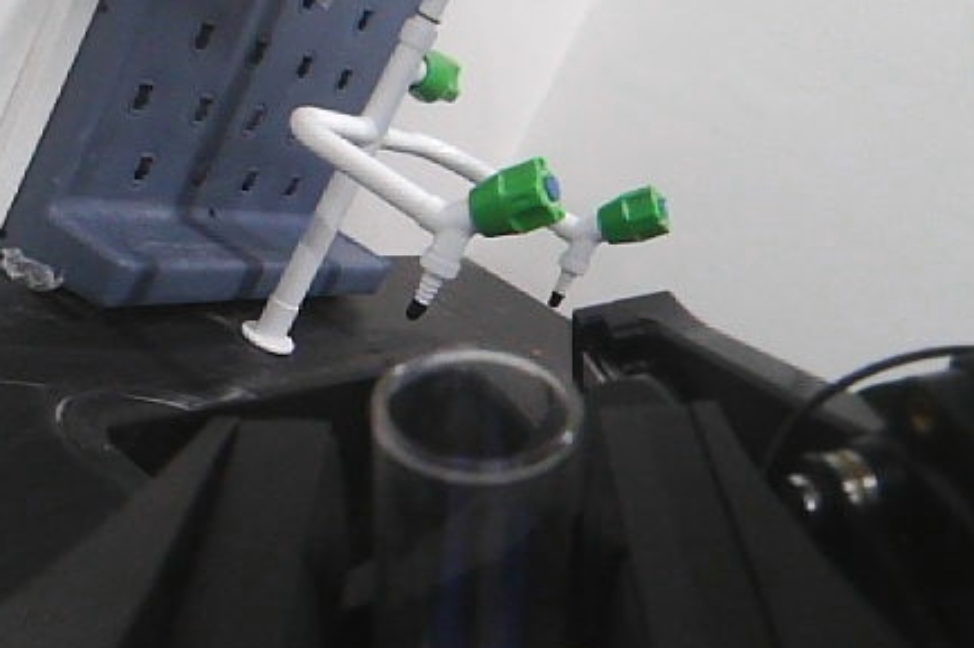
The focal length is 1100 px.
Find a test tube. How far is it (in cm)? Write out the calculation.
Pixel: (476, 427)
Edges: (375, 567), (566, 567)
Size in pixels = 566 − 375 = 191 px
True size ≈ 1.8 cm
Depth = focal length × true size / size in pixels = 1100 × 1.8 / 191 = 10.4 cm
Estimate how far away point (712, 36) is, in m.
1.378
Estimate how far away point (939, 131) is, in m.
1.264
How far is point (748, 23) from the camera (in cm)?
136.0
